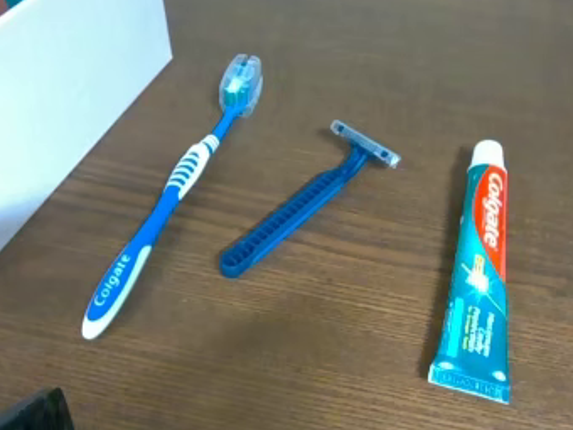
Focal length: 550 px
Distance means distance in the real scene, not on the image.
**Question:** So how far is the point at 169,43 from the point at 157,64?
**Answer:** It comes to 0.7 in.

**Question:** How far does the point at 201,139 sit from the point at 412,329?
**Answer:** I'd say 6.5 in.

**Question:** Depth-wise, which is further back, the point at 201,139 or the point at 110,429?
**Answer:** The point at 201,139, I'd say.

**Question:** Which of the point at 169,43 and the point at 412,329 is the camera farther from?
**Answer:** Probably the point at 169,43.

